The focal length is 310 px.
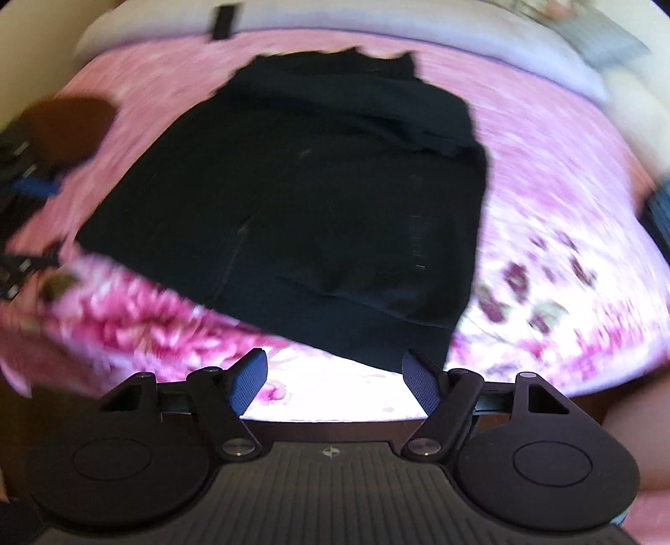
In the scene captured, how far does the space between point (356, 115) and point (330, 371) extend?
389 millimetres

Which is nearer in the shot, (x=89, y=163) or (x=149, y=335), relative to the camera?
(x=149, y=335)

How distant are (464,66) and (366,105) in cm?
52.4

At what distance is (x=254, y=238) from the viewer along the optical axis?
338mm

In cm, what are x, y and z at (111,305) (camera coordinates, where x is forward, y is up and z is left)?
(28.4, -2.6, 24.0)

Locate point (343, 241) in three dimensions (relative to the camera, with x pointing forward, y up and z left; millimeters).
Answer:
(352, 45, -16)

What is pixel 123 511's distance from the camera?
0.107ft

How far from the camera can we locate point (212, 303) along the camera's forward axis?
1.023 feet

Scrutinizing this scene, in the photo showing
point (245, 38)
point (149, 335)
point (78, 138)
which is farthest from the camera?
point (245, 38)

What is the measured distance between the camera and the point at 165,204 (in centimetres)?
35.9

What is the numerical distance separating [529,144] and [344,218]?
50.8 cm

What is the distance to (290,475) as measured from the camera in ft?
0.163

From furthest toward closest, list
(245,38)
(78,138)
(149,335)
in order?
1. (245,38)
2. (78,138)
3. (149,335)

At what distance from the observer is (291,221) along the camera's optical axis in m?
0.356

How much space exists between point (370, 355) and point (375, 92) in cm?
44.5

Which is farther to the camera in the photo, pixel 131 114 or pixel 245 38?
pixel 245 38

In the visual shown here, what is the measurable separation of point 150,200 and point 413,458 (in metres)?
0.426

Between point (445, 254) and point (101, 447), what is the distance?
37.2cm

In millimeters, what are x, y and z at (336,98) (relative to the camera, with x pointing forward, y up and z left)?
(464, 307, -11)

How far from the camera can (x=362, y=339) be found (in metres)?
0.314

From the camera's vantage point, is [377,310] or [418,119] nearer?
[377,310]

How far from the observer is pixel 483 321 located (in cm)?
33.6

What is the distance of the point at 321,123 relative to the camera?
454 mm
